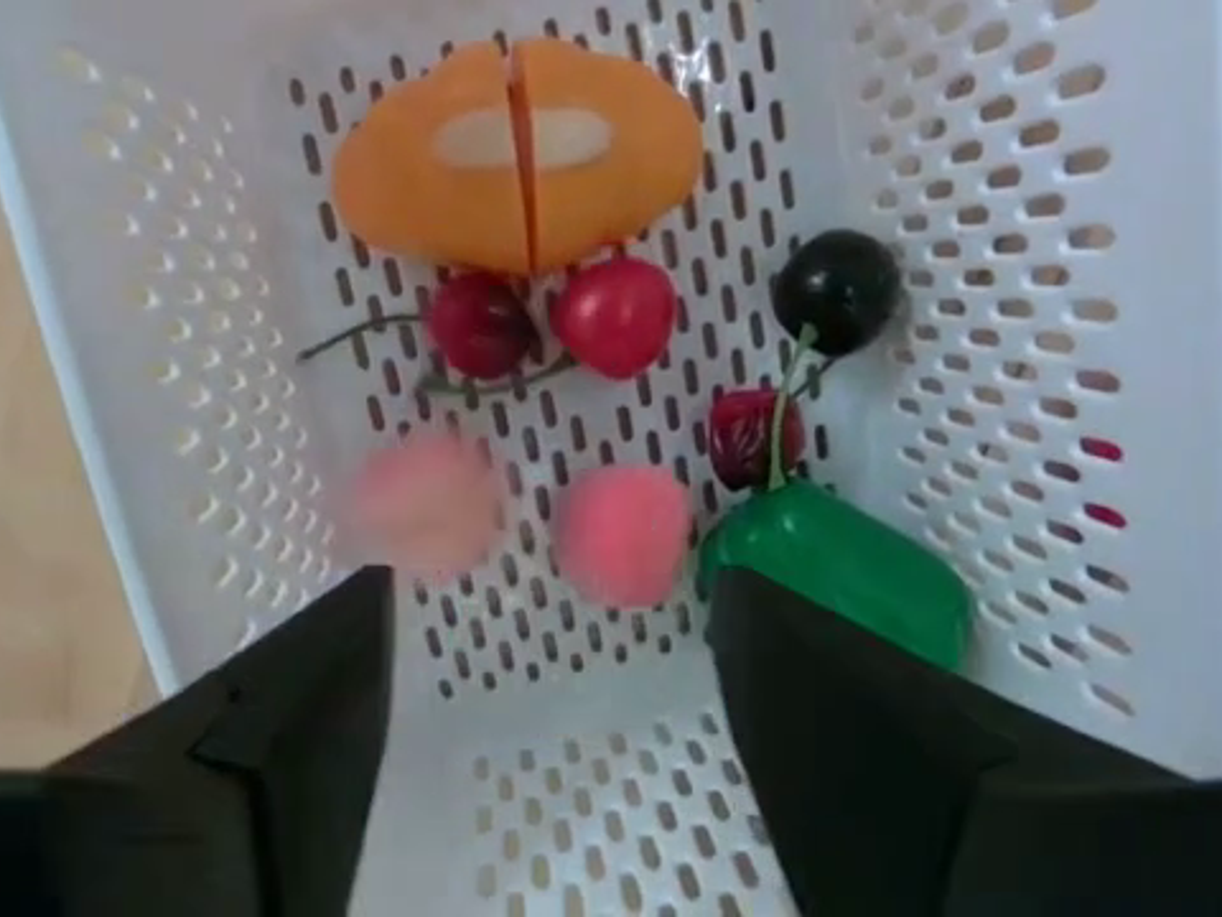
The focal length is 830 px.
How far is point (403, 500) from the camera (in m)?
0.189
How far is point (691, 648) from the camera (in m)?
0.200
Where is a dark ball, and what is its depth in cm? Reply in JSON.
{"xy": [838, 286], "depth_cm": 16.6}
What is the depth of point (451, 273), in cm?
18.1
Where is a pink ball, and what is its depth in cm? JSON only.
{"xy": [622, 531], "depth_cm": 17.0}
